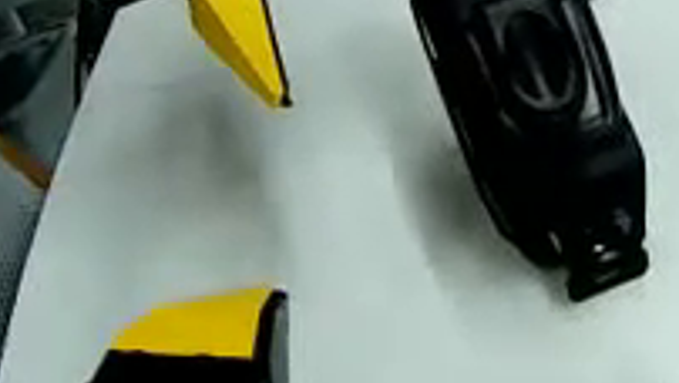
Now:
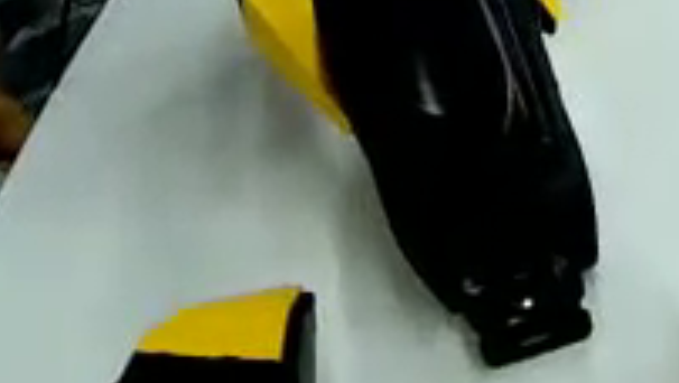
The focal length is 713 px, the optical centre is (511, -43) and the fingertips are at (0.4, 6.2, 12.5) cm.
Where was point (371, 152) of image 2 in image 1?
[464, 140]
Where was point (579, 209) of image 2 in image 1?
[634, 181]
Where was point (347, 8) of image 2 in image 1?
[445, 24]
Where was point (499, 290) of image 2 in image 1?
[576, 243]
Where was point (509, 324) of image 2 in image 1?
[591, 264]
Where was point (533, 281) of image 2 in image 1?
[599, 233]
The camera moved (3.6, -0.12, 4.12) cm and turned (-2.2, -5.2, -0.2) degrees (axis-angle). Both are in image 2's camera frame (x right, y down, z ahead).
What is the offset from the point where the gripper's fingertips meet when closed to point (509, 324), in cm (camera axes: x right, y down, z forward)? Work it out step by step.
Match in image 1: (591, 264)
Lens distortion: significant, but it mostly cancels in the depth
Without the rotation = (591, 264) rotated by (2.2, 5.2, 0.2) degrees = (655, 237)
Parallax in x = 655 - 509 = 146 px
Pixels from centre = 655 - 511 = 144 px
Depth = (focal length × move right - pixels from centre × move ahead) / parallax = (713 × 3.6 - 144 × 4.12) / 146 = (2566.8 - 593.28) / 146 = 1973.52 / 146 = 13.5 cm
Right of the camera ≈ -0.1 cm
Down from the camera ≈ 7.6 cm
Offset = (right, down, depth) - fingertips = (-0.1, 7.6, 13.5) - (0.4, 6.2, 12.5) = (-0.5, 1.4, 1.0) cm
Between the fingers? maybe
